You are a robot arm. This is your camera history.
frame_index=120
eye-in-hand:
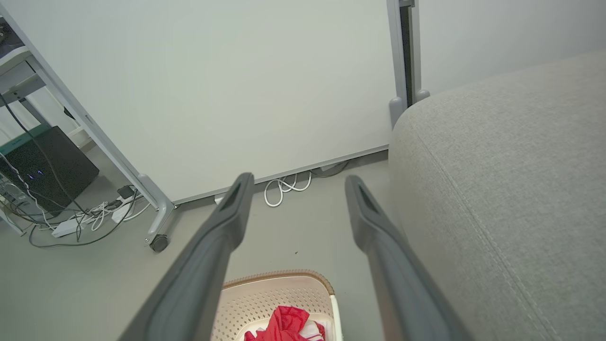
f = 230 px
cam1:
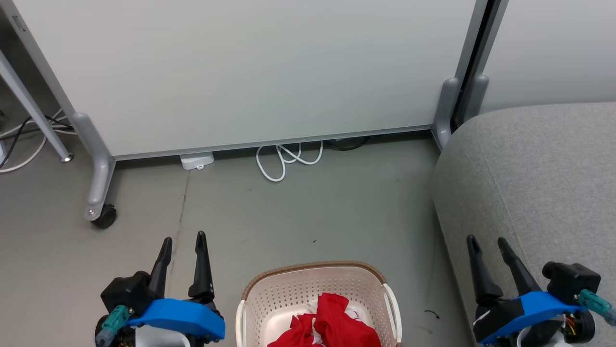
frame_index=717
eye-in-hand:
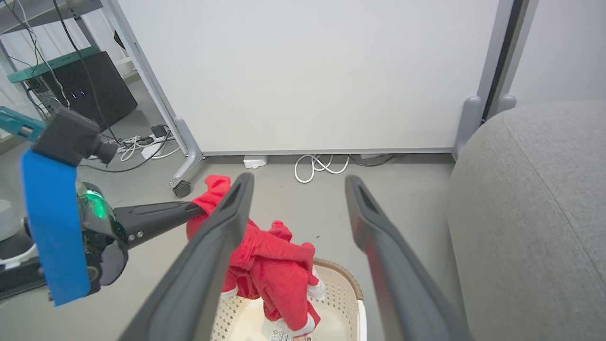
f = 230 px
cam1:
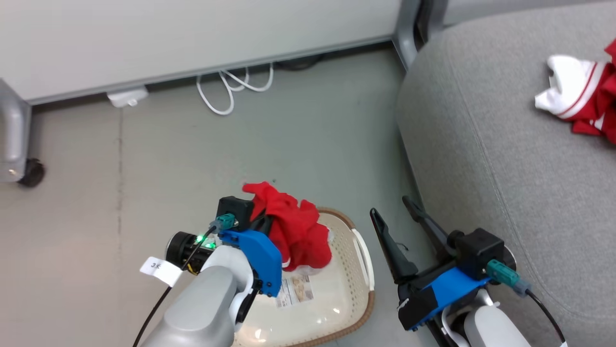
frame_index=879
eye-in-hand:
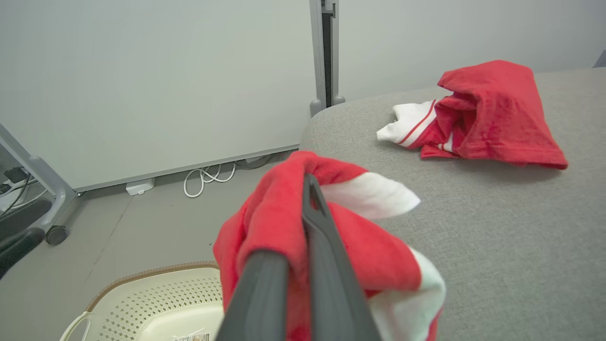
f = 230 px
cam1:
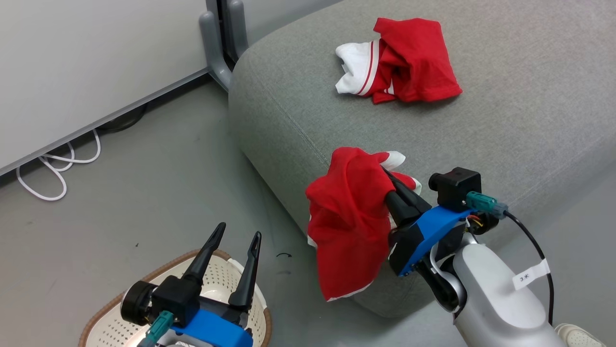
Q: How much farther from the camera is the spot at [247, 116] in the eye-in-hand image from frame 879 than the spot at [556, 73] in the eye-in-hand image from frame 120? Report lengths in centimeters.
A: 42.5 cm
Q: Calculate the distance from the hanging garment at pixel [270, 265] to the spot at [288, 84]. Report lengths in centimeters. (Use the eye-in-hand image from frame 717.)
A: 55.5 cm
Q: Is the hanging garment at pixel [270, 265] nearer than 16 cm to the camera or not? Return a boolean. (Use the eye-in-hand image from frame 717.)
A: false
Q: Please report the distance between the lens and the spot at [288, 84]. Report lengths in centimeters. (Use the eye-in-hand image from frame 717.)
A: 68.3 cm
